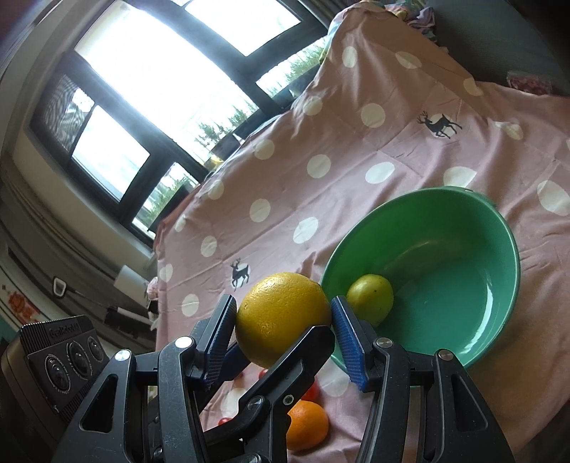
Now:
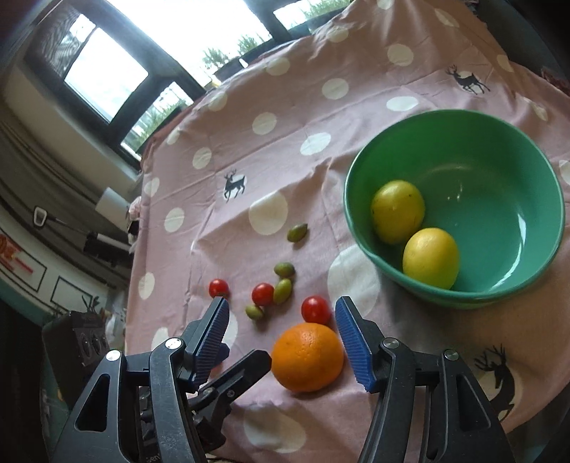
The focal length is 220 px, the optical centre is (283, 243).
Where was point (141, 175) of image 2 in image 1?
[154, 255]
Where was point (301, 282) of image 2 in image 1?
hidden
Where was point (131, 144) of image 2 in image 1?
[143, 220]
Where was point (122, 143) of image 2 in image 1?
[133, 221]
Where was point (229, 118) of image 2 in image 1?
[228, 206]
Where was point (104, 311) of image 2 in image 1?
hidden
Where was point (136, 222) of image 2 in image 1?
[155, 302]
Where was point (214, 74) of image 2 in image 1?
[212, 150]
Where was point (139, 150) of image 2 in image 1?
[150, 227]
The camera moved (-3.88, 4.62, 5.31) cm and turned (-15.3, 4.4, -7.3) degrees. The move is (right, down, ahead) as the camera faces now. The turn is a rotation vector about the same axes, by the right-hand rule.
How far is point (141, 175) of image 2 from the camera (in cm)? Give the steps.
Same point in image 1: (154, 255)
Lens distortion: too large to triangulate
Estimated depth ≈ 115.3 cm
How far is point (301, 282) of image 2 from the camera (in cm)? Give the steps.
Same point in image 1: hidden, so can't triangulate
Estimated depth ≈ 24.8 cm
